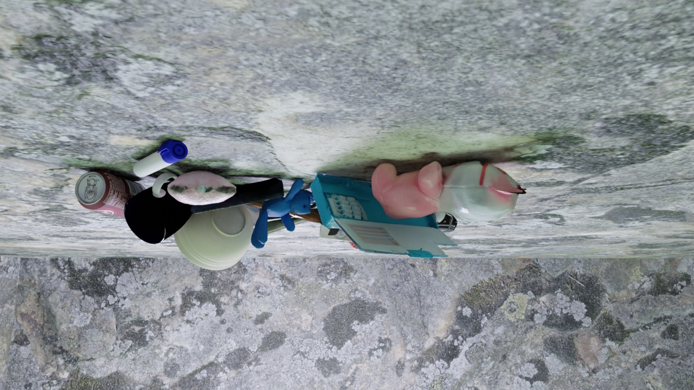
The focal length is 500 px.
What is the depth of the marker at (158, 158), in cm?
66.6
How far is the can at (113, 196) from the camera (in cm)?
80.5
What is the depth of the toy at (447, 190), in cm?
72.0
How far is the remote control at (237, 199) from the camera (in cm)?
81.0
